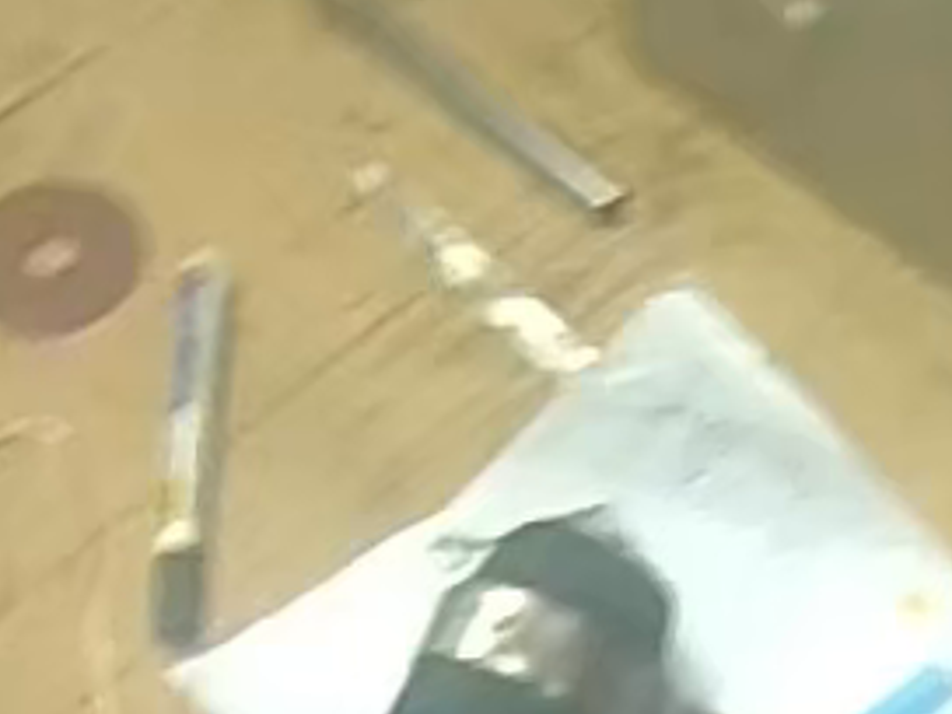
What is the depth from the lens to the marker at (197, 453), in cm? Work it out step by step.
Edge pixels: (205, 253), (177, 656)
Real span across the view ≈ 13.2 cm
Span in pixels = √((205 − 177)² + (656 − 253)²) = 404 px
Focal length ≈ 2000 px
Distance = focal length × real span ÷ span in pixels = 2000 × 13.2 ÷ 404 = 65.3 cm
